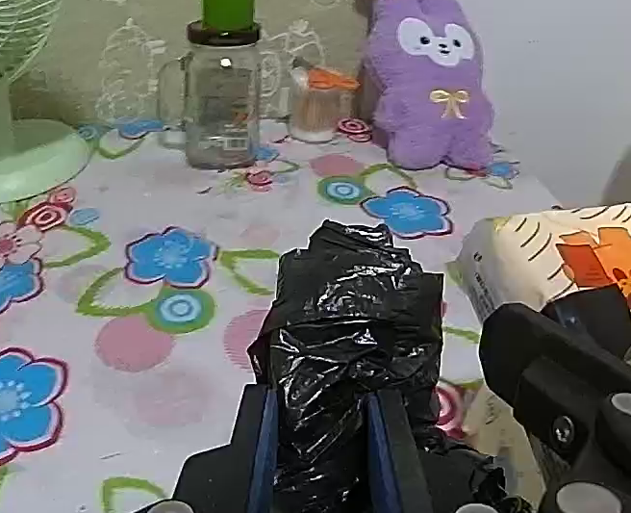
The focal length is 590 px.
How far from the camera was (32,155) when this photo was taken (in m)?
0.542

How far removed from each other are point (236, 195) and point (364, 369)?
0.431 metres

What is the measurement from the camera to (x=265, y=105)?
703mm

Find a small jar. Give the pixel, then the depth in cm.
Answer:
[321,108], 63.5 cm

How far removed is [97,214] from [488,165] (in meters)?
0.412

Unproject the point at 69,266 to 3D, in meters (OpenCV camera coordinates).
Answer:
(-0.191, 0.008, 0.434)

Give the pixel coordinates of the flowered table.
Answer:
(2, 348)

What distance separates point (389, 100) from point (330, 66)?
0.387ft

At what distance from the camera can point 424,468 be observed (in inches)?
3.52

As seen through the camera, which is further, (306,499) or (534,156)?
(534,156)

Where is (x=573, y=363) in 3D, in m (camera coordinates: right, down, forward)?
(0.044, 0.018, 0.093)

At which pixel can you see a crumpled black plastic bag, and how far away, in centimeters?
[353, 348], 12.8 centimeters

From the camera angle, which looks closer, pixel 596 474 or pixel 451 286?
pixel 596 474

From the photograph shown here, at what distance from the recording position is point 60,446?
297 millimetres

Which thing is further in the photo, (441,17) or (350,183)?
(441,17)

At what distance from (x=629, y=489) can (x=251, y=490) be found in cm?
5.4

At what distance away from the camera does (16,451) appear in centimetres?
28.9

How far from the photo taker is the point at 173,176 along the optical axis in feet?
1.850

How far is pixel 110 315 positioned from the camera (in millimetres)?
392

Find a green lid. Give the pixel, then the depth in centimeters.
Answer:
[229, 3], 50.8 centimeters

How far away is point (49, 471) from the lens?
282mm
